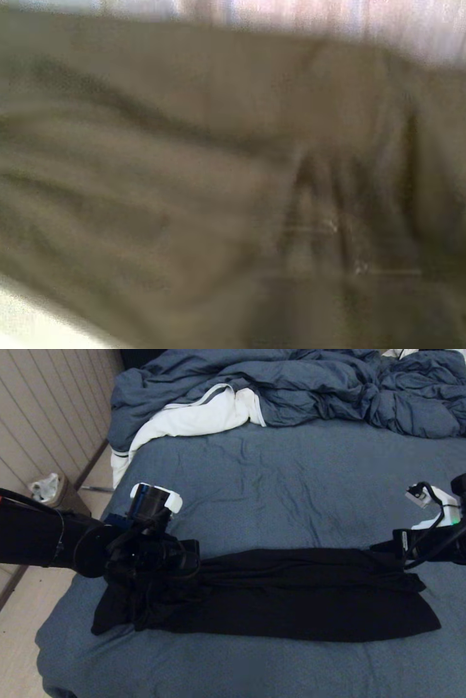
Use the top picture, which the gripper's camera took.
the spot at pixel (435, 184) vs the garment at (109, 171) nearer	the spot at pixel (435, 184)
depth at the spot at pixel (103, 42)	22 centimetres
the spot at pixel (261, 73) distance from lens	18 centimetres
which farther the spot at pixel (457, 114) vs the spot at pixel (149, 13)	the spot at pixel (149, 13)
